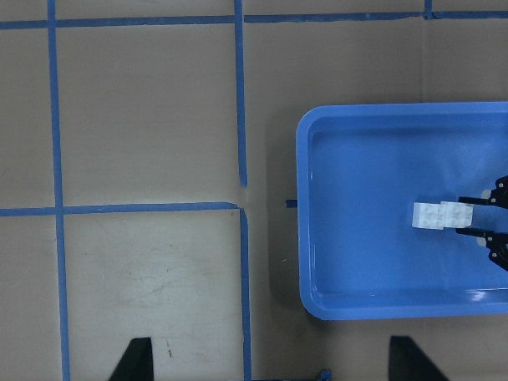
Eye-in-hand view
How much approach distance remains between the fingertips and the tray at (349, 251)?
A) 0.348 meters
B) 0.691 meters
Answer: A)
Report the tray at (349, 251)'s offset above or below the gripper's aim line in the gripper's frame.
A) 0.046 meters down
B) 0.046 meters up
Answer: A)
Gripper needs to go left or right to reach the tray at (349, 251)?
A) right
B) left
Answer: A)
